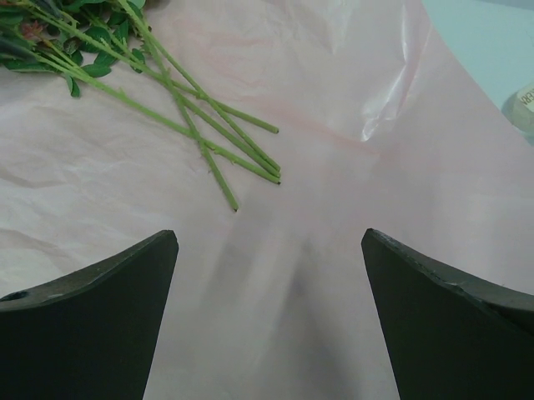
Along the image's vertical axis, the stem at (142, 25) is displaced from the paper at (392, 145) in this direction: up.
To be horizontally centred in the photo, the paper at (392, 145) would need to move left.
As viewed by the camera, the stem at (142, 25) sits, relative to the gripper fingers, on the left.
